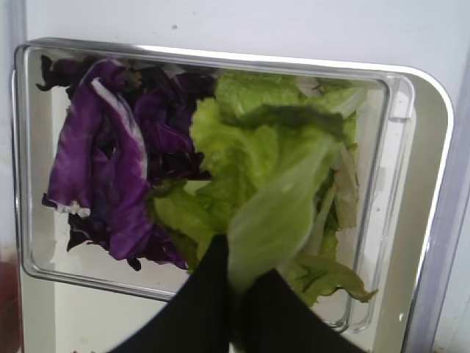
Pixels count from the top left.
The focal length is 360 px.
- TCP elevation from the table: 11.6 cm.
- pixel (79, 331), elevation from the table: 0.0 cm.
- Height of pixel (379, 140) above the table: 5.0 cm.
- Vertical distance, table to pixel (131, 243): 3.5 cm.
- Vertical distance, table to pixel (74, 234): 2.2 cm.
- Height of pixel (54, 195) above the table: 3.6 cm.
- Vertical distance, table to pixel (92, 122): 3.0 cm.
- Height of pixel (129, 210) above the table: 3.3 cm.
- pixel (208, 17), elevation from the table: 0.0 cm.
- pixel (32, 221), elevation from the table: 3.7 cm.
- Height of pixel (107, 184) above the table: 2.4 cm.
